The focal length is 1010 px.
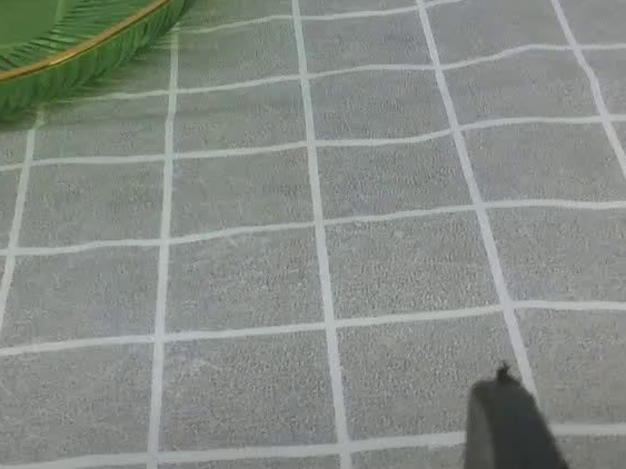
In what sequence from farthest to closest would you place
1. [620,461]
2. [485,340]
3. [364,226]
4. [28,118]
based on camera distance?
1. [28,118]
2. [364,226]
3. [485,340]
4. [620,461]

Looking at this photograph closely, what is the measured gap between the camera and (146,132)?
346 mm

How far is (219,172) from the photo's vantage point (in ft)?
1.077

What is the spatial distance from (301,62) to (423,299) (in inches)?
4.83

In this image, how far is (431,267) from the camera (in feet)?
0.965

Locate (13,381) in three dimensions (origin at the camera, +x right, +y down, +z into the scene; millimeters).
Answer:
(-82, 40, 271)

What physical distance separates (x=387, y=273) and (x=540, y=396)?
56 millimetres

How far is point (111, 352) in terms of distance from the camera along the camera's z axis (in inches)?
10.89

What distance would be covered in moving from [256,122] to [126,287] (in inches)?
3.30

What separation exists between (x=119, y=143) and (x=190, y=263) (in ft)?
0.217

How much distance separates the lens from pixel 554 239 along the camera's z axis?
30.0 centimetres

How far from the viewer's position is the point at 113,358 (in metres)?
0.275

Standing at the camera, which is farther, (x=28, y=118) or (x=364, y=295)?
(x=28, y=118)

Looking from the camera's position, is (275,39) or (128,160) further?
(275,39)

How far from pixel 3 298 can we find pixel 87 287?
0.025 metres

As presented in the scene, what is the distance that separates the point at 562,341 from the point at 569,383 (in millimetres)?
14

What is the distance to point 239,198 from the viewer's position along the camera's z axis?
1.048 ft

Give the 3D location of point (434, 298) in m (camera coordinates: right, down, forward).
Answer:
(0.033, 0.018, 0.286)

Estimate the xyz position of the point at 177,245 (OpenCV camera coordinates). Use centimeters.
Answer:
(-4.1, 0.3, 30.6)

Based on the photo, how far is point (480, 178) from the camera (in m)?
0.320

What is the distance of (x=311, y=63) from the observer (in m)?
0.369

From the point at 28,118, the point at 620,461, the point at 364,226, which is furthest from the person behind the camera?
the point at 28,118

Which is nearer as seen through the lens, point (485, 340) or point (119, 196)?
point (485, 340)
